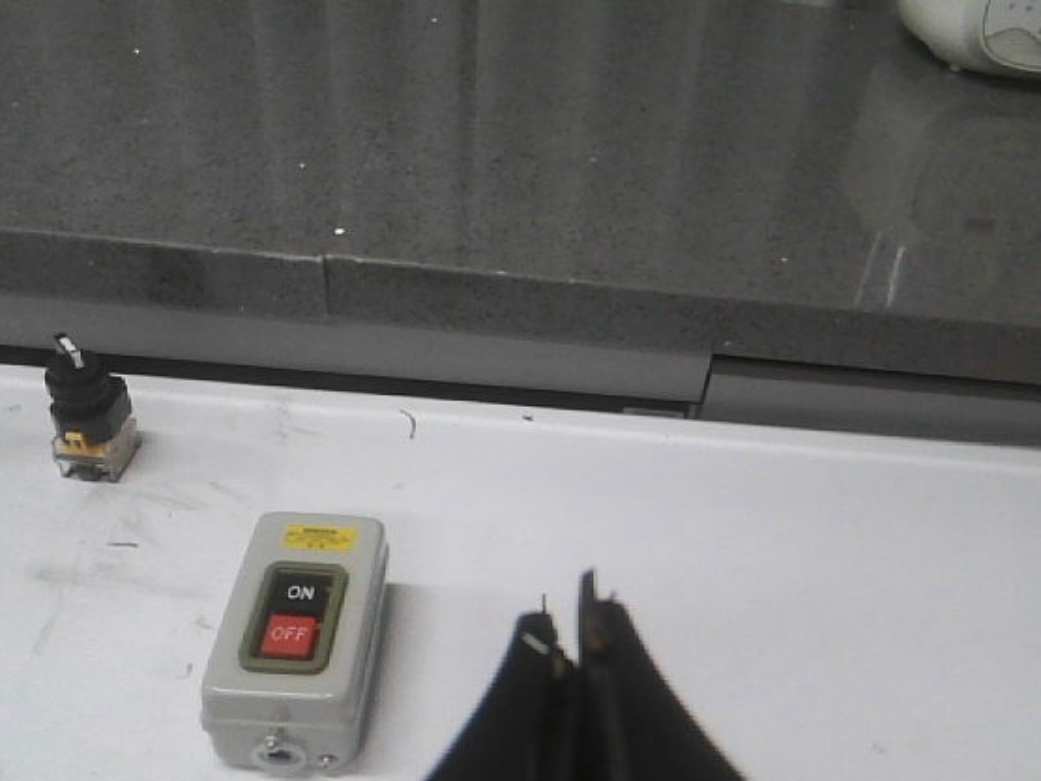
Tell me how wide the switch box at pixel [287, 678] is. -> 6.3 cm
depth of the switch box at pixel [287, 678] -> 34.4 cm
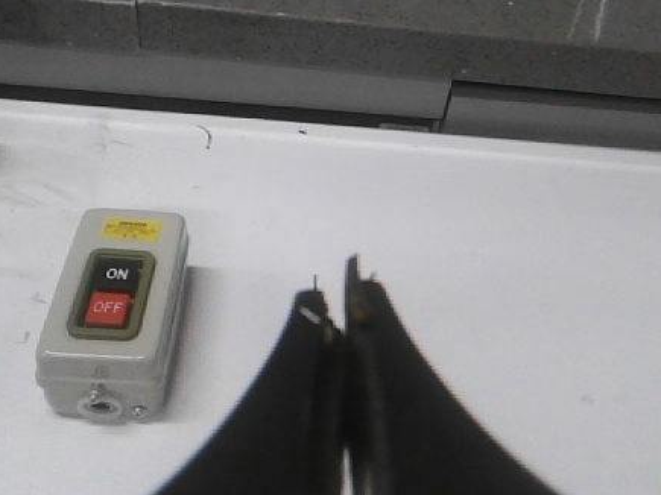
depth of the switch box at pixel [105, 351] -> 34.0 cm
